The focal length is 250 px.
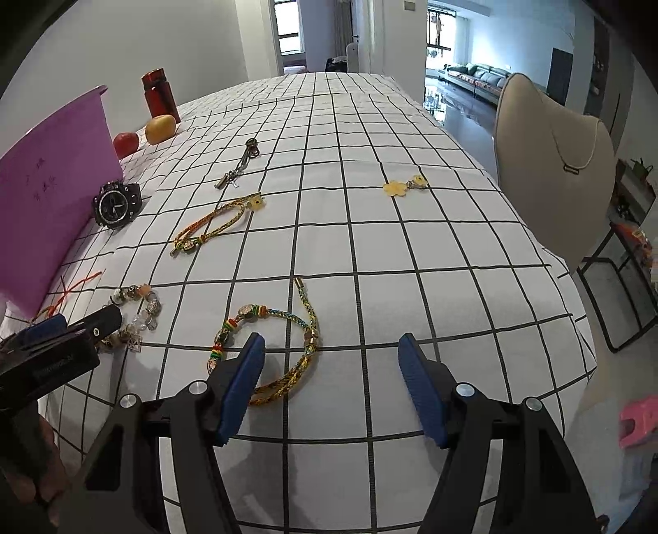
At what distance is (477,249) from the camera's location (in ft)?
0.52

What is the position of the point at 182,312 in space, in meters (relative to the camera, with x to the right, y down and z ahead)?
(-0.095, 0.021, 0.143)

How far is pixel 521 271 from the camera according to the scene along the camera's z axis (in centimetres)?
14.5

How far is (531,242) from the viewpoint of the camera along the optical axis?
0.530 ft

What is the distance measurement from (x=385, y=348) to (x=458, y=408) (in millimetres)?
60

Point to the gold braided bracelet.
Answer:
[284, 349]

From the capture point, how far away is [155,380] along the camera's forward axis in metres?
0.12

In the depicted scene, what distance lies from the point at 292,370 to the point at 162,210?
0.727ft

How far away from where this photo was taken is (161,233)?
194mm

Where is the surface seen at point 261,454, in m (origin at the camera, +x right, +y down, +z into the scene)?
(-0.032, 0.081, 0.094)

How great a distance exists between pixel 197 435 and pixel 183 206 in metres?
0.23

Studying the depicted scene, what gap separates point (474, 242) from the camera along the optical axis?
0.16 metres

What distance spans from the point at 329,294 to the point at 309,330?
1.06 inches

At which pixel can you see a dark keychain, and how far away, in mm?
[241,166], 248 mm

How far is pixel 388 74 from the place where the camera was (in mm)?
1501

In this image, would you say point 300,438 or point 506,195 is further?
point 506,195

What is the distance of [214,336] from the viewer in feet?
0.43

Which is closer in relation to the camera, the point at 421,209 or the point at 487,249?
the point at 487,249

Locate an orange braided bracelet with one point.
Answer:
[214,228]

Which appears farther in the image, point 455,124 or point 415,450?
point 455,124
